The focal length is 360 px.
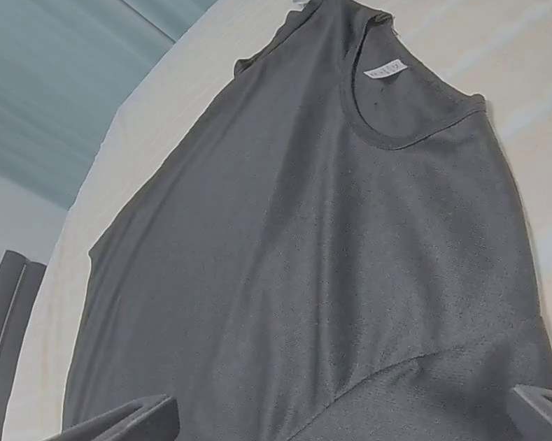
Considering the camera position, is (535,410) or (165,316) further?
(165,316)

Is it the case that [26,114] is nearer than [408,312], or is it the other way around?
[408,312]

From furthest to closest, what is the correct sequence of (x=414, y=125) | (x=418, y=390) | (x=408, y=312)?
(x=414, y=125) > (x=408, y=312) > (x=418, y=390)

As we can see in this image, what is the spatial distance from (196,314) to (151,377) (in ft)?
0.27

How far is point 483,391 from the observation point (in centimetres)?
12.6

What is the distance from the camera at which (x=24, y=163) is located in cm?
221.4

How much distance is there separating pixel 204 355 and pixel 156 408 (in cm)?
20.3

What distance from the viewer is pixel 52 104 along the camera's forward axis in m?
1.88

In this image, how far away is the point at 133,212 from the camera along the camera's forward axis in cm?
57.3

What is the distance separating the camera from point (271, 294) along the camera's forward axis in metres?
0.25

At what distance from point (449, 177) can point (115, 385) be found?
0.39 m

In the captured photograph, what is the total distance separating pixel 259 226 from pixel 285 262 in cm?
5.2

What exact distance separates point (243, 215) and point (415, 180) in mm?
165

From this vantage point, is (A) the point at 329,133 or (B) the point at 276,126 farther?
(B) the point at 276,126

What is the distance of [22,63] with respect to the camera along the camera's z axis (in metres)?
1.67

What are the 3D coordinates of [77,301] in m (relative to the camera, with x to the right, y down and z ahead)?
(-0.371, 0.148, 0.634)

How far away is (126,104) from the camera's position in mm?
1466

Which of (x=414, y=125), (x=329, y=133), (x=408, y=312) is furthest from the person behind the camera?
(x=329, y=133)

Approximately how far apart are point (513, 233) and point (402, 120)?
0.397 ft

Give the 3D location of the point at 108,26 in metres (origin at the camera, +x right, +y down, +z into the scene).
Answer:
(-0.829, -0.916, 1.562)

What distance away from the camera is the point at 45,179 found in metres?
2.35

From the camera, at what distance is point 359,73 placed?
0.30 m

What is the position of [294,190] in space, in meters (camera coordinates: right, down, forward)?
(0.014, -0.024, 0.288)
